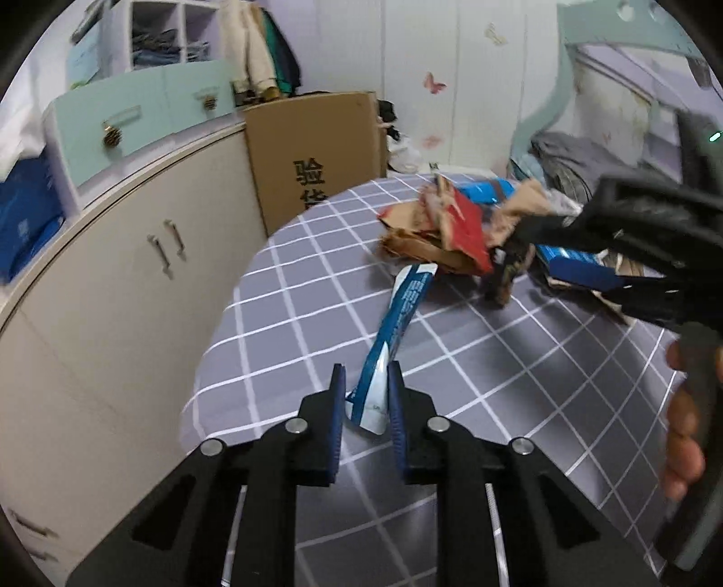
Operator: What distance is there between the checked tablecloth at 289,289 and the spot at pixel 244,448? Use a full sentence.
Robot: distance from the checked tablecloth at 289,289 to the spot at pixel 244,448 is roughly 14.8 centimetres
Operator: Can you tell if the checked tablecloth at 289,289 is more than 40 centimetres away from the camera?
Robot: no
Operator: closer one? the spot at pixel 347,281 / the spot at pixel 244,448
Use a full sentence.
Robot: Of the spot at pixel 347,281 and the spot at pixel 244,448, the lower depth value goes to the spot at pixel 244,448.
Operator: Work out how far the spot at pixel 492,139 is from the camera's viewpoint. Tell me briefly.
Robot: The depth of the spot at pixel 492,139 is 129.6 centimetres.
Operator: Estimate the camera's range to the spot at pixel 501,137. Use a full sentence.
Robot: The depth at the spot at pixel 501,137 is 127.0 centimetres.
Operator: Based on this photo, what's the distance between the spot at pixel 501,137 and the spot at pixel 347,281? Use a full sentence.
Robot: The distance of the spot at pixel 501,137 from the spot at pixel 347,281 is about 164.1 centimetres.
